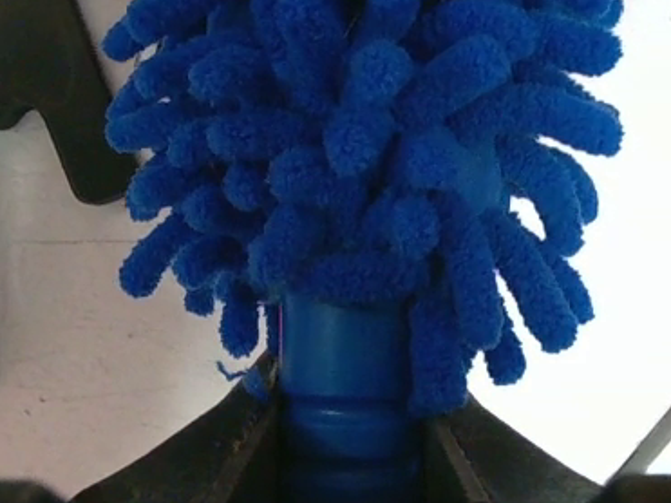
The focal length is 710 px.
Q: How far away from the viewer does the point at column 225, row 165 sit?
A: About 112 mm
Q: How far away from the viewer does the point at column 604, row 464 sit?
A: About 213 mm
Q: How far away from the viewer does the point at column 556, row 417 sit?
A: About 214 mm
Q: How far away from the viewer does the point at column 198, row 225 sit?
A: About 111 mm
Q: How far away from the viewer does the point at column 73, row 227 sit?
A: About 233 mm
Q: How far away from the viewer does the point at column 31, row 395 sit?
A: About 246 mm
